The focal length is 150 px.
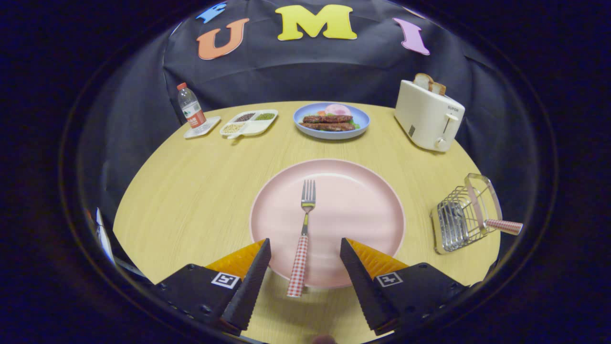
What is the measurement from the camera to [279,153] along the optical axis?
0.307 m

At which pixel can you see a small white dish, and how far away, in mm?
(204, 129), 394 mm

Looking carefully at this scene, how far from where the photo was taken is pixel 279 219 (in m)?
0.189

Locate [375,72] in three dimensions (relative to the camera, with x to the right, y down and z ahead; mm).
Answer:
(295, -523, 486)

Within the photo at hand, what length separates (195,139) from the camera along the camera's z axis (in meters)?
0.393

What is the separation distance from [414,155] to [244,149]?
394 mm

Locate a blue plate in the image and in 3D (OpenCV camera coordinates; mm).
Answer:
(305,130), at (-9, -112, 324)

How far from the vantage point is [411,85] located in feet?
0.869

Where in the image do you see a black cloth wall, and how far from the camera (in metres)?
(334,71), 0.513 metres

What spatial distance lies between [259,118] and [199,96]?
0.584 m

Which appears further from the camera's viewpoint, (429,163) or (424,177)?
(429,163)

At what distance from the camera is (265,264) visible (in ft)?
0.364

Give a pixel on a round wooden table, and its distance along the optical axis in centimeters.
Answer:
(200, 191), 23.2 centimeters

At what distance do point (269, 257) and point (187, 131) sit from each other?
1.887 ft

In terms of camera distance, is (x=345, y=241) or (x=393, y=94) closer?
(x=345, y=241)

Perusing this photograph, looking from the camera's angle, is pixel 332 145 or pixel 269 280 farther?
pixel 332 145

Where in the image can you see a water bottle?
[190, 107]

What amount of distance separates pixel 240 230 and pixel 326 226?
116 mm

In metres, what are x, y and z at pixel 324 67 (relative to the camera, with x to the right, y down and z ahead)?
(0.062, -0.531, 0.499)

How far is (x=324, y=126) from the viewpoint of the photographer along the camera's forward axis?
0.325m

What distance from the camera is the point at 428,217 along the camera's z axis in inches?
7.01

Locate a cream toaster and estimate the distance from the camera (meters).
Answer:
(428, 117), 0.240 meters

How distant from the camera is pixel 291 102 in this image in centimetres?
53.8
